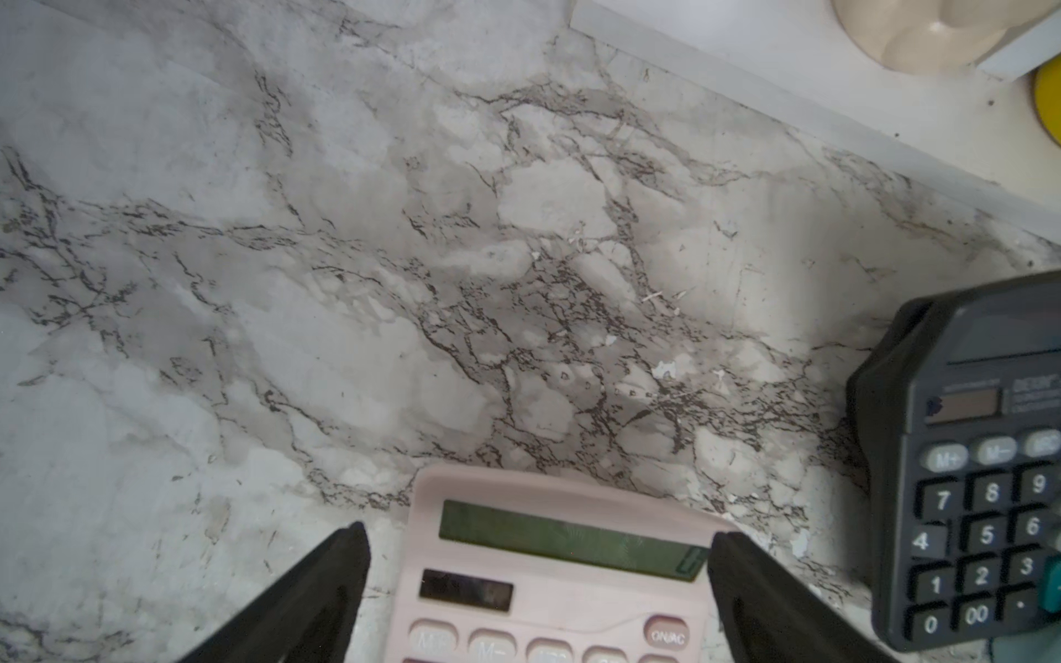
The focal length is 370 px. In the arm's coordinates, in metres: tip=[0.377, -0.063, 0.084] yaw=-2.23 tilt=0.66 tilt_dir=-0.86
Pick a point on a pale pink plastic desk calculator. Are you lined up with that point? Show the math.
Pale pink plastic desk calculator: pixel (550, 569)
Spot straight below the gripper: (521, 513)
Gap right in the picture ≈ 0.012 m
Gap up in the picture ≈ -0.021 m
Picture right, in the arm's axes = (cos(yaw), sin(yaw)) = (cos(-2.23), sin(-2.23)) = (-0.612, -0.790)
Picture up, in the arm's axes = (-sin(yaw), cos(yaw)) = (0.790, -0.612)
Move = gap right × picture right + gap up × picture up = 0.012 × (-0.612, -0.790) + (-0.021) × (0.790, -0.612) = (-0.024, 0.003) m
New position = tip + move = (0.377, -0.063) + (-0.024, 0.003) = (0.353, -0.060) m
Distance to move = √((-0.024)² + 0.003²) = 0.024 m
Lined up (within 0.02 m)? 0.024 ≥ 0.02, so no
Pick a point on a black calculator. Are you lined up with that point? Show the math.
Black calculator: pixel (956, 388)
Spot straight below the gripper: (521, 513)
Gap right in the picture ≈ 0.160 m
Gap up in the picture ≈ 0.040 m
Picture right, in the arm's axes = (cos(yaw), sin(yaw)) = (cos(-2.23), sin(-2.23)) = (-0.612, -0.790)
Picture up, in the arm's axes = (-sin(yaw), cos(yaw)) = (0.790, -0.612)
Move = gap right × picture right + gap up × picture up = 0.160 × (-0.612, -0.790) + 0.040 × (0.790, -0.612) = (-0.066, -0.151) m
New position = tip + move = (0.377, -0.063) + (-0.066, -0.151) = (0.311, -0.214) m
Distance to move = √((-0.066)² + (-0.151)²) = 0.165 m
Lined up (within 0.02 m)? 0.165 ≥ 0.02, so no
